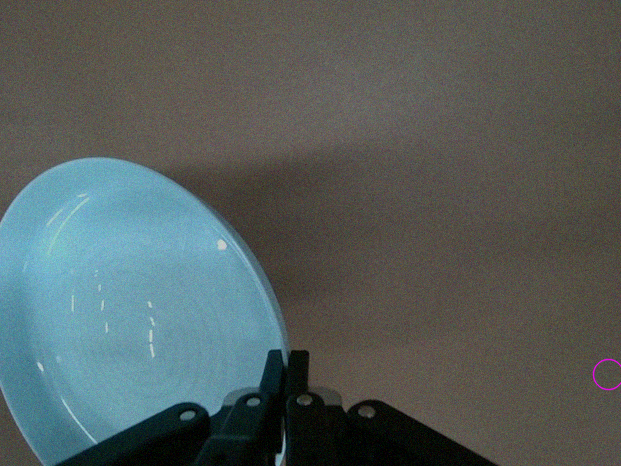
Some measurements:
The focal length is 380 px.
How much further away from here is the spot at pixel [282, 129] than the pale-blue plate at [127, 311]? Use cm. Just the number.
12.3
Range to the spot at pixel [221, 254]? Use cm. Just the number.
15.9
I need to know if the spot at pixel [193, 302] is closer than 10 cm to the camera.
Nope
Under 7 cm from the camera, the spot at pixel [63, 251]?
Nope
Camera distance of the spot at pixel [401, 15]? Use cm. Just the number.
28.0
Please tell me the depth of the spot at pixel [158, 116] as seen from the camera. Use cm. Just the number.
29.5
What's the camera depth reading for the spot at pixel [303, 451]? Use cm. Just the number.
8.7
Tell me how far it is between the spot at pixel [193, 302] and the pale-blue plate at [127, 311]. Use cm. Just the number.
3.6
